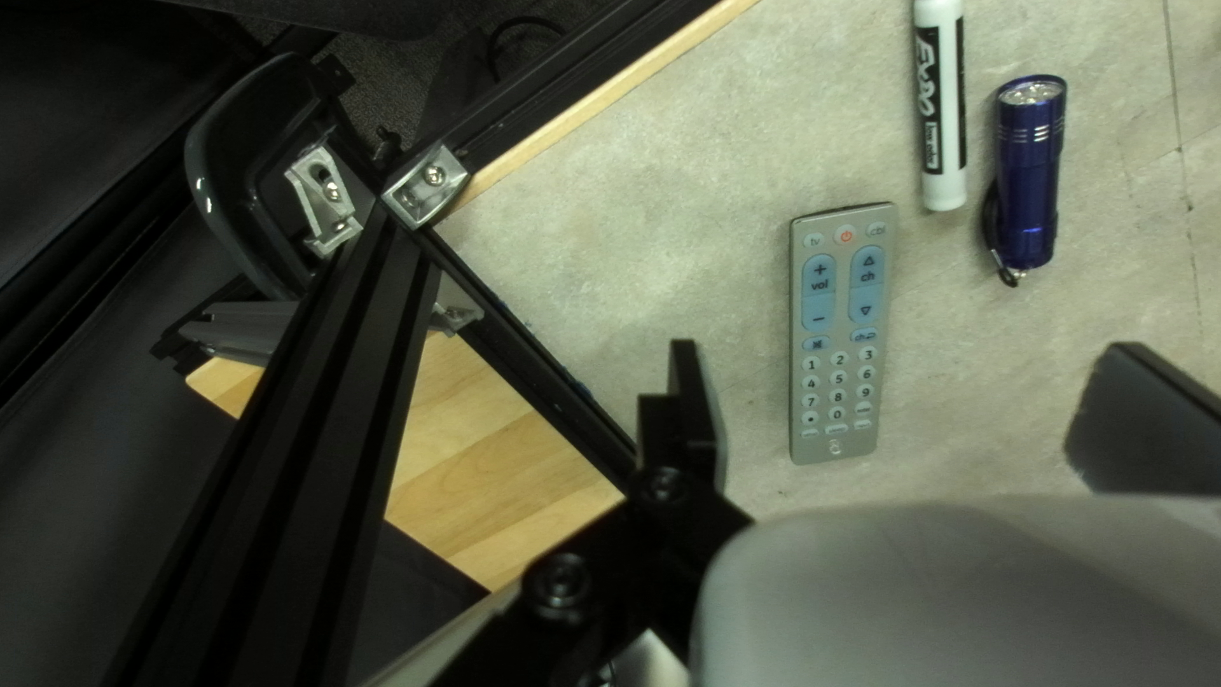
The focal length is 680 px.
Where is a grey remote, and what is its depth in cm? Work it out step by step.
Position in the image: (842, 338)
Endpoints: (789, 333), (886, 333)
Size in pixels = 886 - 789 = 97 px
True size ≈ 4.9 cm
Depth = focal length * true size / size in pixels = 680 * 4.9 / 97 = 34.4 cm
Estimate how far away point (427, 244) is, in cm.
29.6
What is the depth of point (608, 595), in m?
0.096
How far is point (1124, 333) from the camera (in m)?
0.386
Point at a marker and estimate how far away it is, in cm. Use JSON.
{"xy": [941, 107], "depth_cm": 27.7}
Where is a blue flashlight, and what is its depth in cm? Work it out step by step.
Position in the image: (1026, 179)
Endpoints: (1014, 286), (1029, 75)
Size in pixels = sqrt((1029 - 1014)^2 + (286 - 75)^2) = 212 px
True size ≈ 9.8 cm
Depth = focal length * true size / size in pixels = 680 * 9.8 / 212 = 31.4 cm
